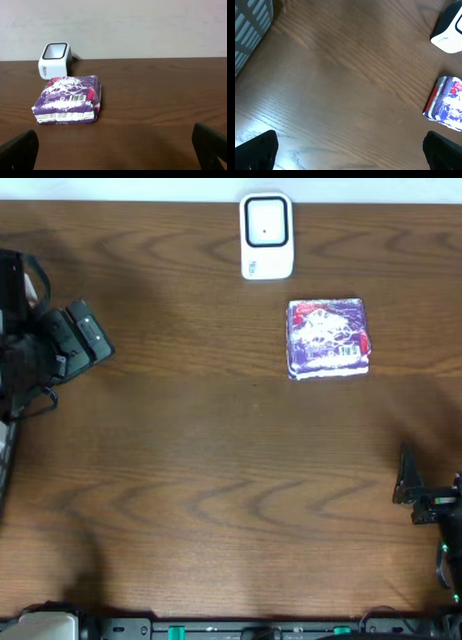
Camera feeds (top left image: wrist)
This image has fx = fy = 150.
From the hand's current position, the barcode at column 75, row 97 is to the left.
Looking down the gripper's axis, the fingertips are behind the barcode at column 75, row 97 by 0.20 m.
